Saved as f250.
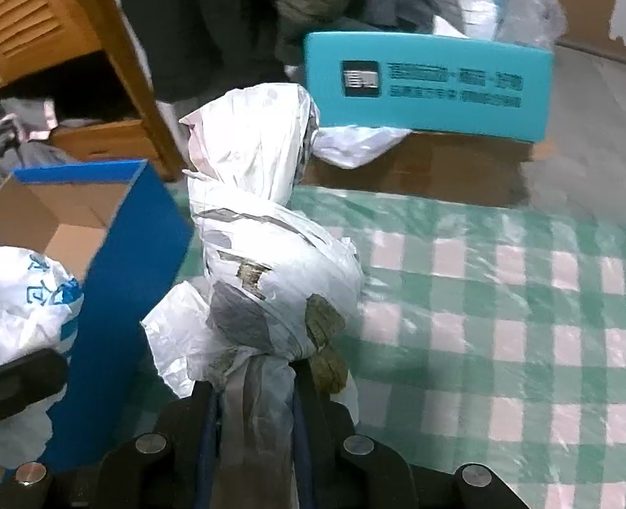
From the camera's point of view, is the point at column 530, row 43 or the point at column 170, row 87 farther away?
The point at column 170, row 87.
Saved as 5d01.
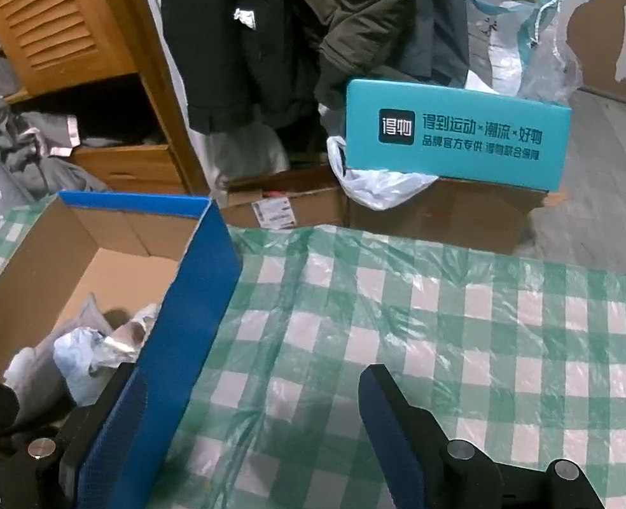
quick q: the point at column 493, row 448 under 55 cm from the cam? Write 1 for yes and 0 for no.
1
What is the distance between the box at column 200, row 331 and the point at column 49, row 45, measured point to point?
Approx. 77.8 cm.
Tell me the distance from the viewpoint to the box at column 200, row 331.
Approx. 35.2 cm.
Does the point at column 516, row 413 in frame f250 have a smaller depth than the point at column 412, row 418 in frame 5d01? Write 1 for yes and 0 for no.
0
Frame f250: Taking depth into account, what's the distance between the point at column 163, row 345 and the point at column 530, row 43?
Approx. 58.8 cm.
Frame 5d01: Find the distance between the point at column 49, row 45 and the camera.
Approx. 64.1 cm.
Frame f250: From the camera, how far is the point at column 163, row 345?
Approx. 11.5 cm.
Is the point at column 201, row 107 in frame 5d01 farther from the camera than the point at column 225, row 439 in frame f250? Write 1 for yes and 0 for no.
1
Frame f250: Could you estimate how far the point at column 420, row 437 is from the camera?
Approx. 27.0 cm.
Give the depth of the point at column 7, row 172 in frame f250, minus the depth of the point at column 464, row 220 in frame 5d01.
11.5 cm.
